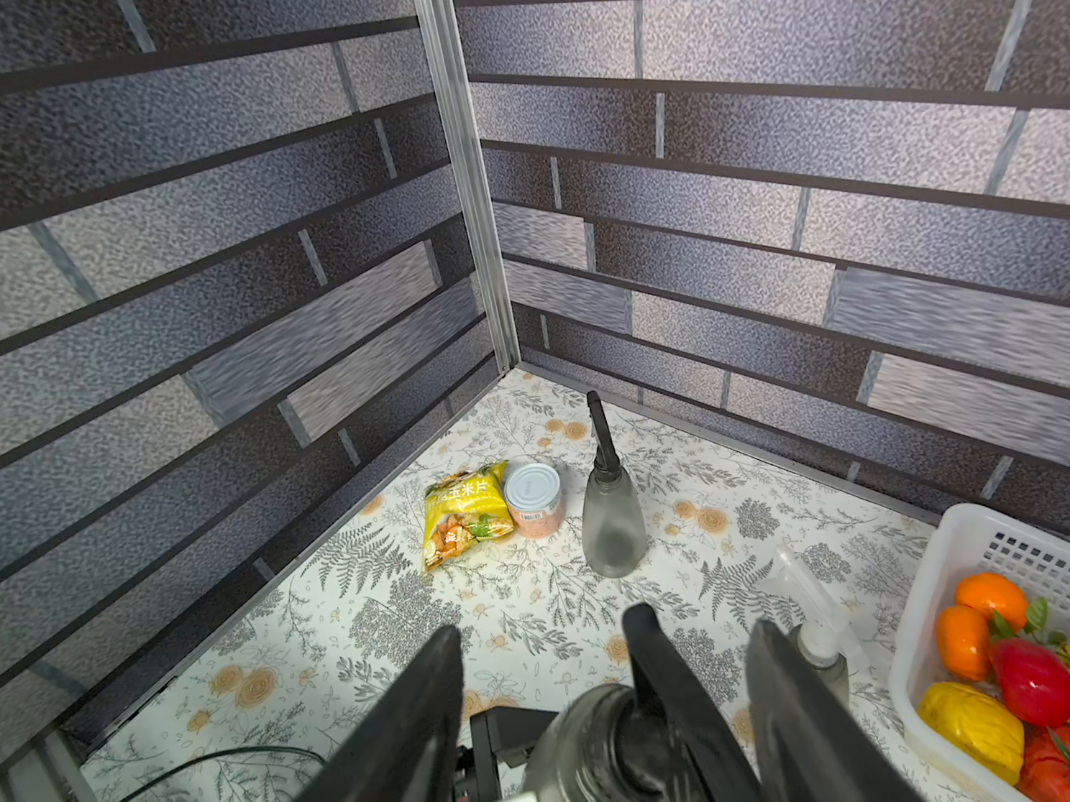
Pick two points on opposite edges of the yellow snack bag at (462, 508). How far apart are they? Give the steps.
True span ~ 9.4 cm
Edge pixels: (448, 477), (477, 540)
Apparent span = sqrt((477 - 448)**2 + (540 - 477)**2) = 69 px
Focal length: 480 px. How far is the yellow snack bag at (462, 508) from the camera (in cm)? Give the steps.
Distance = focal length * true span / apparent span = 480 * 9.4 / 69 = 65.4 cm
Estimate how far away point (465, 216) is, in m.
0.816
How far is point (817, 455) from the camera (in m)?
0.740
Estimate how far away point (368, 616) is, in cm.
59.2
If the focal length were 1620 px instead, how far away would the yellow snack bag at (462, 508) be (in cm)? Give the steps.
Distance = focal length * true span / apparent span = 1620 * 9.4 / 69 = 220.7 cm
